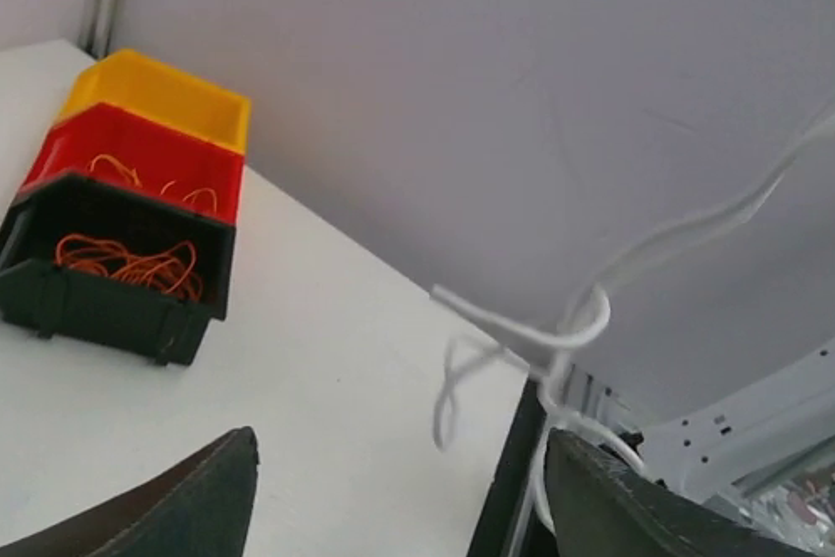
Right or left: which way to slide the gripper toward the black bin near (46, 297)? Format: JSON Answer: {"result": "left"}
How far does the hand have to reach forward to get level with the black bin near (46, 297)? (in millimetres) No need to be exact. Format: JSON Answer: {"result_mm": 263}
